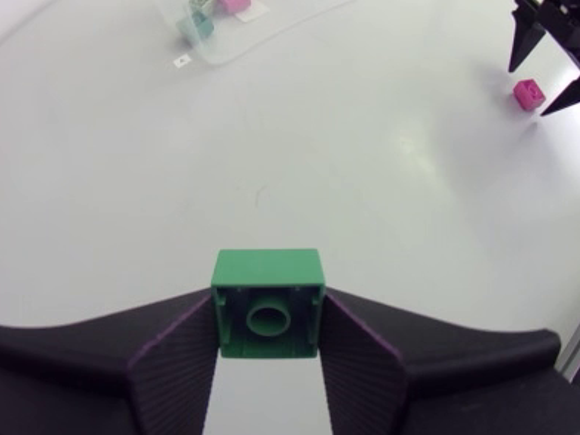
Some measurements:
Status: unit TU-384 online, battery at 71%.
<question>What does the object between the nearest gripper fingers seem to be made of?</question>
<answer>Hard plastic</answer>
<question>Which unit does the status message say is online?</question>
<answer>The unit that is online is TU-384.</answer>
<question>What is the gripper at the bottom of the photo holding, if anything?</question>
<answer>It is holding a green toy brick between its two fingers.</answer>
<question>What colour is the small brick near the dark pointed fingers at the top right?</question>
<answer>That brick is pink.</answer>
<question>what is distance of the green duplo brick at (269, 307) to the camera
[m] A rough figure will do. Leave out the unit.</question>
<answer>0.10</answer>
